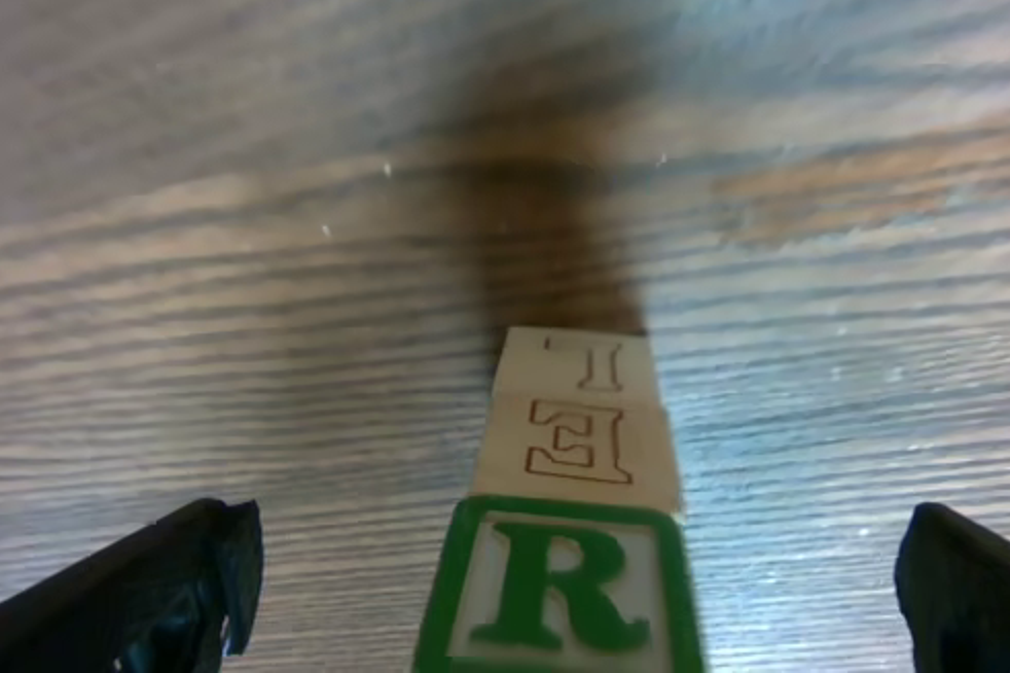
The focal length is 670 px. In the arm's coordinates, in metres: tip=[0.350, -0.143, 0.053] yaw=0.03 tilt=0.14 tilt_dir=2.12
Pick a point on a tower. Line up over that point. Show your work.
Tower: at (562, 532)
Spot straight below the gripper: (566, 370)
Offset right in the image ~ 0.002 m
Offset up in the image ~ 0.009 m, after correcting for the viewing angle (in raw pixels, the point is below the landing spot)
Image right, in the arm's axes = (cos(yaw), sin(yaw)) = (cos(0.03), sin(0.03)) = (1.000, 0.030)
Image up, in the arm's axes = (-sin(yaw), cos(yaw)) = (-0.030, 1.000)
Move = offset right * image right + offset up * image up = 0.002 * (1.000, 0.030) + 0.009 * (-0.030, 1.000) = (0.002, 0.009) m
New position = tip + move = (0.350, -0.143) + (0.002, 0.009) = (0.352, -0.134) m
Distance to move = sqrt(0.002**2 + 0.009**2) = 0.009 m
Lined up before the move (within 0.02 m)? 0.009 < 0.02, so yes
